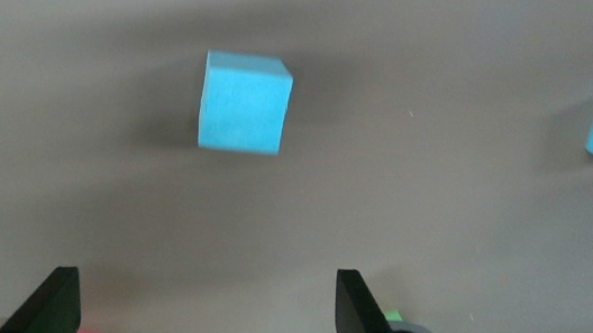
what's the forward distance to the blue block at (247,88) from the fingertips along the approach axis

about 15.2 centimetres

what in-plane offset gets the end effector aligned with the blue block at (247,88) in the wrist cam view

right 1.8 centimetres, up 6.8 centimetres

